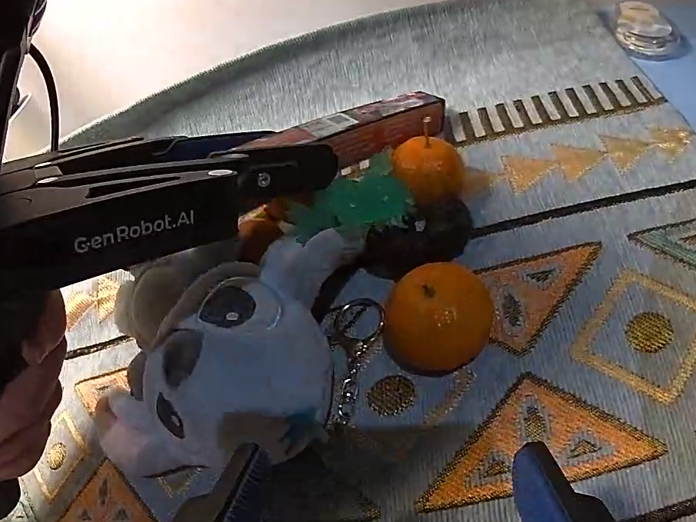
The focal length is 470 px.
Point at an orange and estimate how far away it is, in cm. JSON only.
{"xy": [438, 316], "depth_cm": 15.2}
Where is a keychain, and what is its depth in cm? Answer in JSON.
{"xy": [352, 354], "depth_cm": 18.7}
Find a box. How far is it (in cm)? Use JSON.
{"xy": [383, 124], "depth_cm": 19.4}
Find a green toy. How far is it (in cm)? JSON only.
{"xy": [367, 204], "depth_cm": 18.3}
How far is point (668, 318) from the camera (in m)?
0.155
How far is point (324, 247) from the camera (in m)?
0.172
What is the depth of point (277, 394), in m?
0.144
